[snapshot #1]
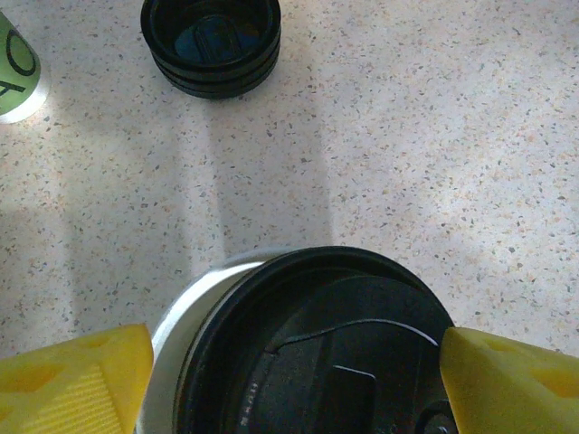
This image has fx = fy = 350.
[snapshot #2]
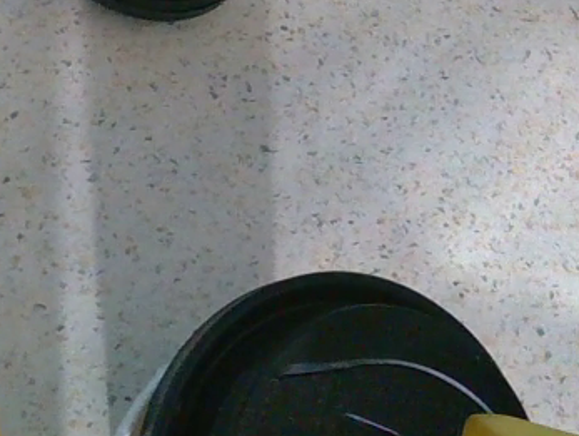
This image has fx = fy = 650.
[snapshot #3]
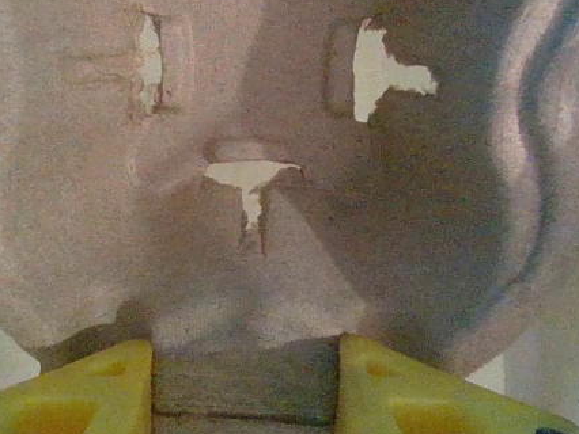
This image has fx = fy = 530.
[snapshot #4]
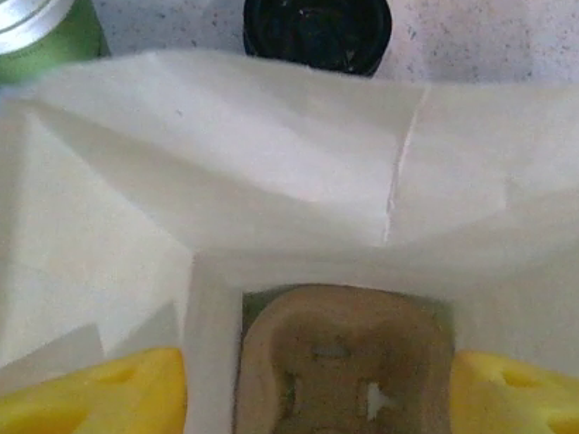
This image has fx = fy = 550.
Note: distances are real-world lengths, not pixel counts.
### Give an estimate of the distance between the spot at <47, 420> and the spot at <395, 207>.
6.6 centimeters

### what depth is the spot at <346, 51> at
33.6 centimeters

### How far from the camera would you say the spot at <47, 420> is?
7.4 centimeters

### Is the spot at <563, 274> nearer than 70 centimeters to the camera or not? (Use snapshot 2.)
Yes

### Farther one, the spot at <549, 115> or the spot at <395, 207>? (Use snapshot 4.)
The spot at <395, 207>

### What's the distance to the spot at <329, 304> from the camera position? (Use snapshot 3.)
9.6 centimeters

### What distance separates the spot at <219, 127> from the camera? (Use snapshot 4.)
8.2 centimeters

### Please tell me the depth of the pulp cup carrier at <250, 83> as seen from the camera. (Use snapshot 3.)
11.1 centimeters

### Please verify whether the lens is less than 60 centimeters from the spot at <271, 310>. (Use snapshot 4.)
Yes

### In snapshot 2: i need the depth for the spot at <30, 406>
21.8 centimeters

